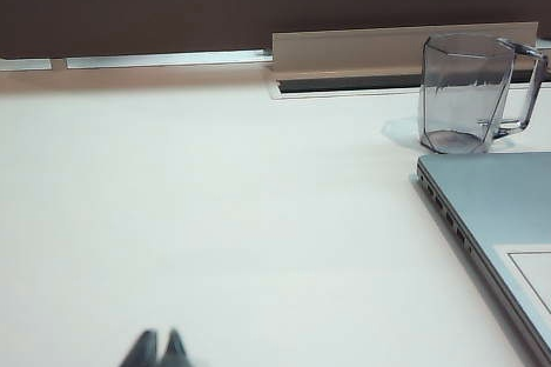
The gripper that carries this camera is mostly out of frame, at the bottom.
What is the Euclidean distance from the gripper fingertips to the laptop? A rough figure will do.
0.38 metres away.
